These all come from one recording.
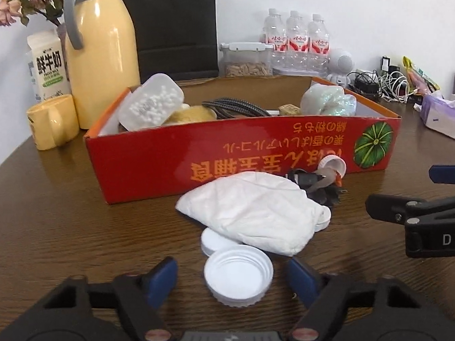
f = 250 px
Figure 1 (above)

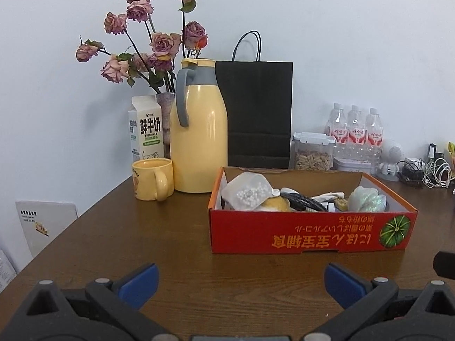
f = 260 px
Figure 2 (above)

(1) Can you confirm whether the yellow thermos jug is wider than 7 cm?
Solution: Yes
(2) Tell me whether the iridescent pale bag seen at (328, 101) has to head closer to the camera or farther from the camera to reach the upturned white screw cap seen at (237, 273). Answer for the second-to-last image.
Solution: closer
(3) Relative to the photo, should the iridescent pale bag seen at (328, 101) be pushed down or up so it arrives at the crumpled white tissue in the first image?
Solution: down
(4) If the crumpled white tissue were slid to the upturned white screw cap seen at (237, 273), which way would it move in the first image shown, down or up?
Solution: down
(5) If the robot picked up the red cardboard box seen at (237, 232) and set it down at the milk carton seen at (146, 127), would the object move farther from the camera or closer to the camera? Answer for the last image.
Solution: farther
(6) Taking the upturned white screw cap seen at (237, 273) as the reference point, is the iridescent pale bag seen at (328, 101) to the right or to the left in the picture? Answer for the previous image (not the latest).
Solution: right
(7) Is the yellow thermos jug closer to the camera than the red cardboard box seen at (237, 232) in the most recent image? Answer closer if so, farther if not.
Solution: farther
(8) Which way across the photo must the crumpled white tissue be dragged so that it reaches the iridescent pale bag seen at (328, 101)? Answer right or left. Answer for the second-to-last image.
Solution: right
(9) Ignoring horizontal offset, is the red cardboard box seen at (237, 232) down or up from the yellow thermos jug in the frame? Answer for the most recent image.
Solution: down
